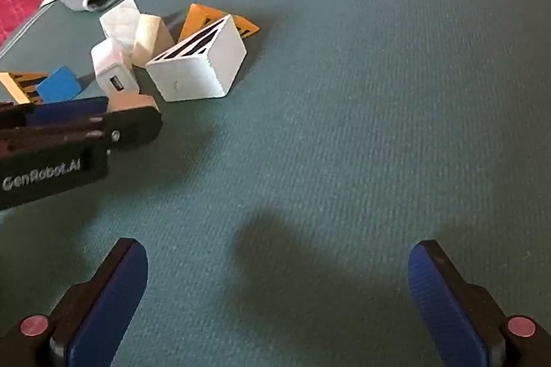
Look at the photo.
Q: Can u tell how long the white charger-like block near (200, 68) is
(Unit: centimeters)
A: roughly 5.8 cm
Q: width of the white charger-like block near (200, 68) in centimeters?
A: roughly 3.7 cm
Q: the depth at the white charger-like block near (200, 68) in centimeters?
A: roughly 21.2 cm
